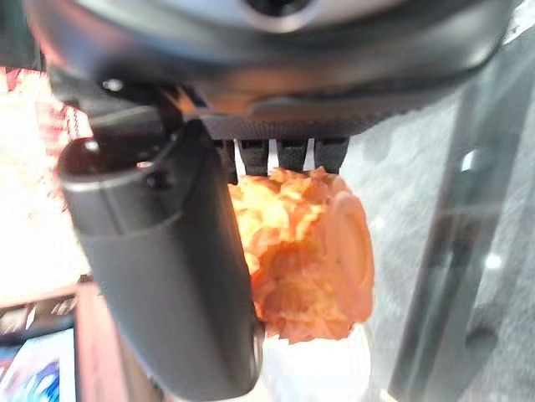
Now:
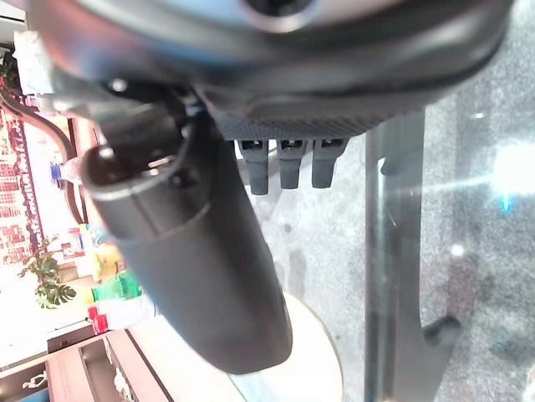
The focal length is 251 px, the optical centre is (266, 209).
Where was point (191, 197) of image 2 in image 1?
on the gripper
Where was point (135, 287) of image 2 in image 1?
hidden
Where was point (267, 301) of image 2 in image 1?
on the gripper
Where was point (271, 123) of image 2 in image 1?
on the gripper
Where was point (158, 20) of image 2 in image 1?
on the gripper
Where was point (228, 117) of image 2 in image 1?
on the gripper
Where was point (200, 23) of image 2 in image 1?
on the gripper
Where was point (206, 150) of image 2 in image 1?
on the gripper
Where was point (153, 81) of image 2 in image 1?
on the gripper
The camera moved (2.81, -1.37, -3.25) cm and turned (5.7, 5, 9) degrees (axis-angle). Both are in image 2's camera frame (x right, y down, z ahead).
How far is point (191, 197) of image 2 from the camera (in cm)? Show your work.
In image 1: it moves with the camera, so can't triangulate
Depth: about 5.2 cm
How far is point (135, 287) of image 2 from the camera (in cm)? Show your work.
In image 1: hidden, so can't triangulate
Depth: about 45.4 cm
